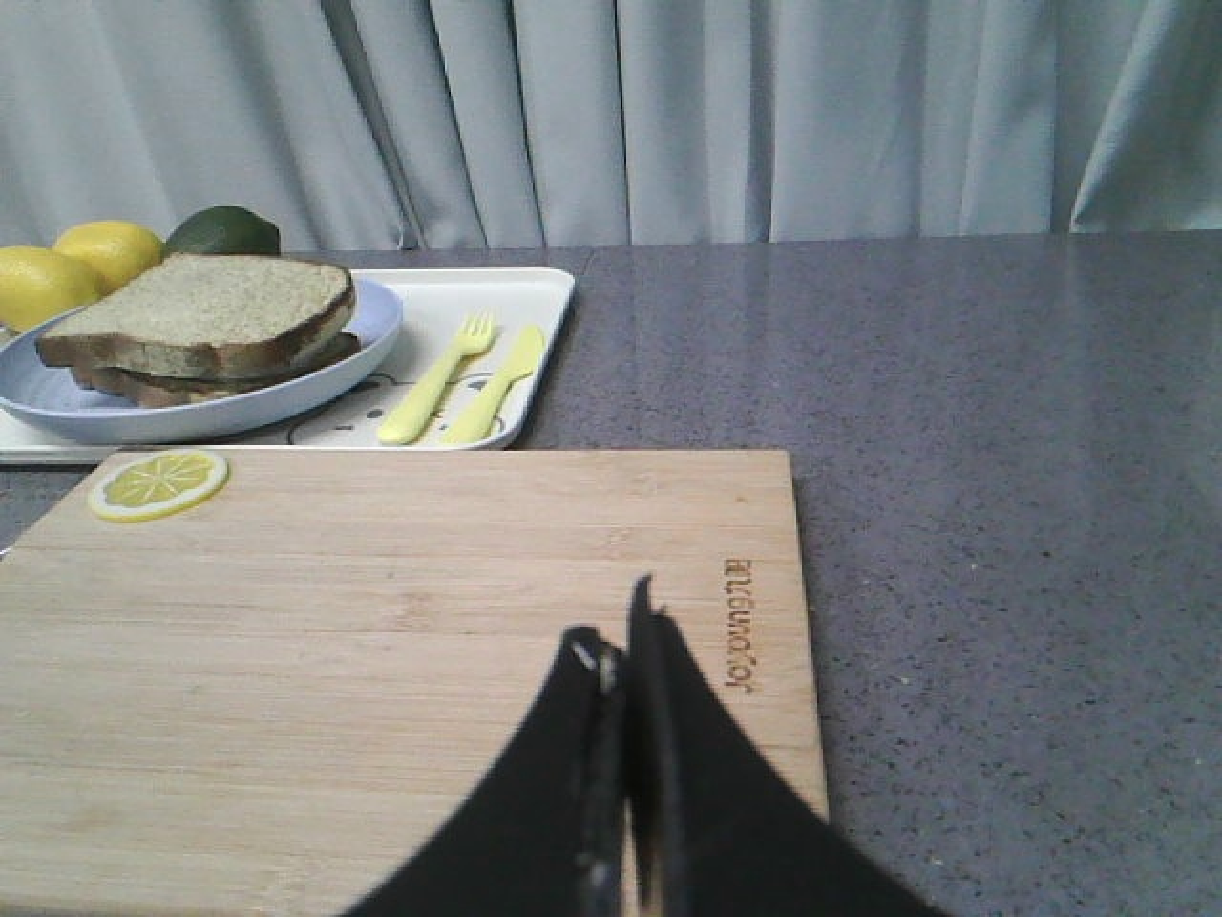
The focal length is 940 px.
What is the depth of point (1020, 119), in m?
0.693
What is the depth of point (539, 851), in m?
0.069
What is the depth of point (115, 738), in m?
0.302
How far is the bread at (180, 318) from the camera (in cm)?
50.2
